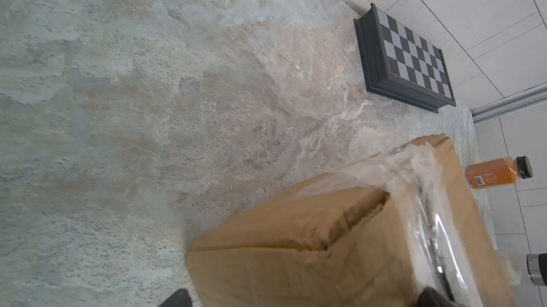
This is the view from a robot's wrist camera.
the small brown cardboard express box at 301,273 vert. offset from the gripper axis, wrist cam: up: 1.9 cm
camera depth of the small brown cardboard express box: 8.3 cm
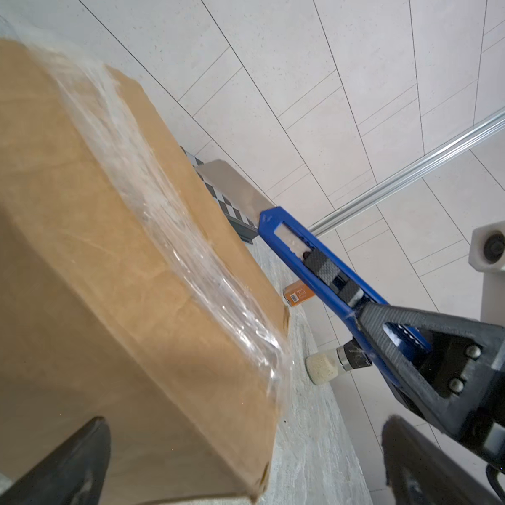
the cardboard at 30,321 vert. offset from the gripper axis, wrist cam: up: 2.9 cm
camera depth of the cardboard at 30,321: 9.8 cm
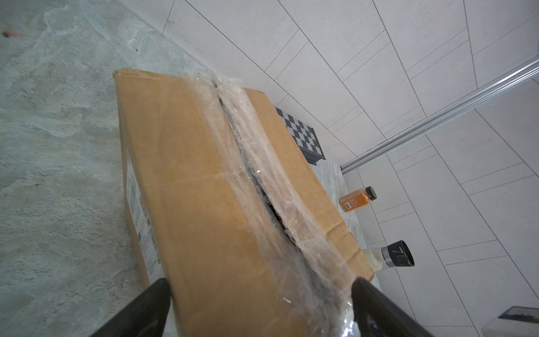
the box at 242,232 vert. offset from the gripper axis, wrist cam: up: 0.6 cm
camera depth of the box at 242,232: 11.9 cm
